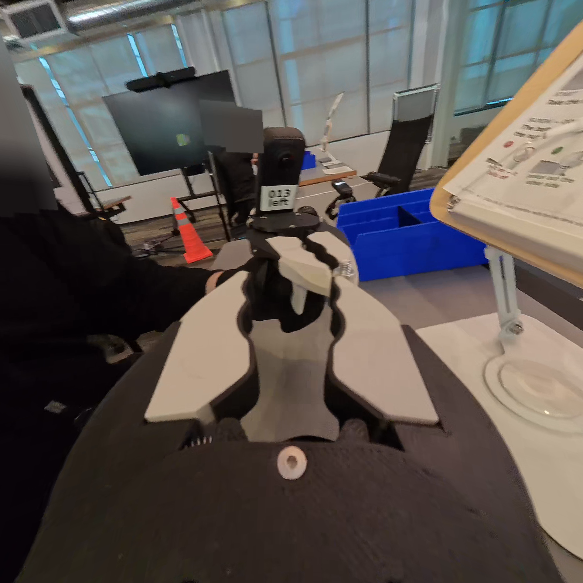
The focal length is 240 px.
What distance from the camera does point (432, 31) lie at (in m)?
3.806

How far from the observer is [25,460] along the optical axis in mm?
235

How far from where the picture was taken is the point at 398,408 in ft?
0.212

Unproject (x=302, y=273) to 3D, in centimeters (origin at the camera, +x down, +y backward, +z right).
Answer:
(-1.3, -18.1, 0.8)

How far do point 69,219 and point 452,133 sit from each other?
5.916 meters

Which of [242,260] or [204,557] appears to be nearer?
[204,557]

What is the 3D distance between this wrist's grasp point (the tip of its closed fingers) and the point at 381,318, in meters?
0.063

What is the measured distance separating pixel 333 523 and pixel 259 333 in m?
0.363

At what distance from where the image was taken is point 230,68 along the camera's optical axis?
408.0 centimetres

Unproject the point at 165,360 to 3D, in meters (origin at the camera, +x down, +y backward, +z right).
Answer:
(0.022, -0.077, -0.040)

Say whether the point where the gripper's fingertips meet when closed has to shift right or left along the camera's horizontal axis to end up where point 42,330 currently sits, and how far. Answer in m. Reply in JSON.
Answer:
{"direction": "left", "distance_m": 0.301}

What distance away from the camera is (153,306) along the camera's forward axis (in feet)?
1.326

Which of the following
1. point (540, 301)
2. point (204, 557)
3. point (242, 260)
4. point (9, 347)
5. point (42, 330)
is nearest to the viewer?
point (204, 557)

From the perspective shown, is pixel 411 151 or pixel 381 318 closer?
pixel 381 318

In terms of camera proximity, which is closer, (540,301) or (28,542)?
(28,542)

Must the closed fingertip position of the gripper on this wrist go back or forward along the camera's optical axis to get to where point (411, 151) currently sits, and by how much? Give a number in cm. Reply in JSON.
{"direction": "forward", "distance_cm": 99.7}

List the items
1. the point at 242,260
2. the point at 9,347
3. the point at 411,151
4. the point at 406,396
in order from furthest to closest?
the point at 411,151 → the point at 242,260 → the point at 9,347 → the point at 406,396

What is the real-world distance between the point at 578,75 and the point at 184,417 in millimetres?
368

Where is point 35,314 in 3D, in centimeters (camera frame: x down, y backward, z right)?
(2.7, -29.2, -30.6)

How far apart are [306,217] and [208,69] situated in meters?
5.239

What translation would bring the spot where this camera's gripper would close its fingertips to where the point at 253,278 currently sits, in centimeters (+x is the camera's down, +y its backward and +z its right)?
(-0.6, -11.0, -4.0)

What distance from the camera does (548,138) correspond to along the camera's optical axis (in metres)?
0.201

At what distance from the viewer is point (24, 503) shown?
0.227 metres

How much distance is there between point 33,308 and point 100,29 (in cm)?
541.6

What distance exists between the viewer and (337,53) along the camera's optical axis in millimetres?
4065

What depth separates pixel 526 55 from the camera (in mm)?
3961

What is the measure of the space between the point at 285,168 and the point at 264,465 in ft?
0.812
